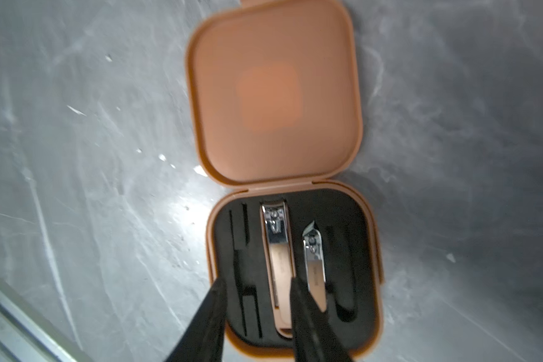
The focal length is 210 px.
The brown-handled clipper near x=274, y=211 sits 5.1 centimetres from the gripper's fingertips.
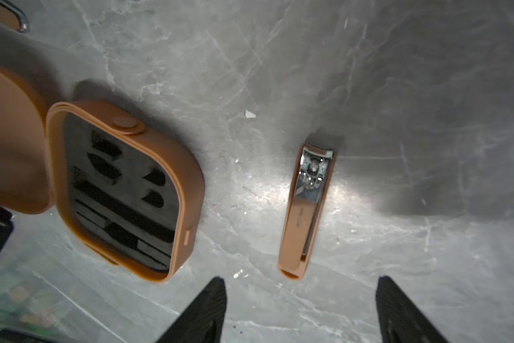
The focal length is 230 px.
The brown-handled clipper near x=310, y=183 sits 5.3 centimetres from the gripper's fingertips.
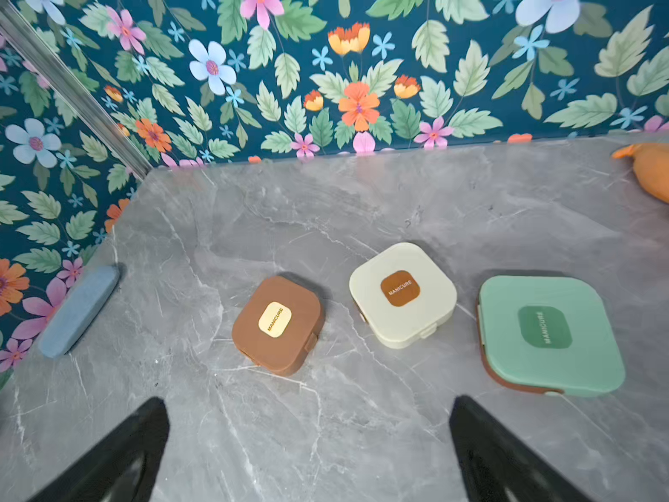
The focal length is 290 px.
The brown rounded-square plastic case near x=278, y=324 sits 28.4 centimetres from the gripper's fingertips.
